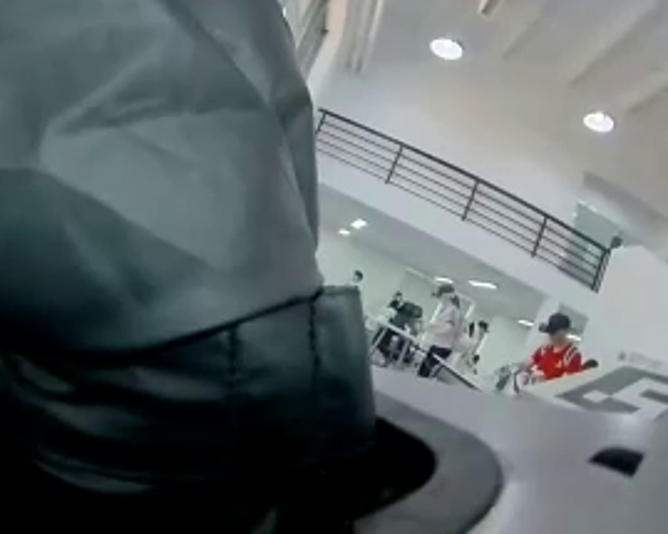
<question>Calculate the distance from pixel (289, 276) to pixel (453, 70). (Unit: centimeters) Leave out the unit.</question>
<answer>674.6</answer>
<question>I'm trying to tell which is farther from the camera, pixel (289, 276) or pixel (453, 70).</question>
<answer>pixel (453, 70)</answer>
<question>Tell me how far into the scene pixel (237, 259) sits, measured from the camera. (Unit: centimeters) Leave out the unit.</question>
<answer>7.7</answer>
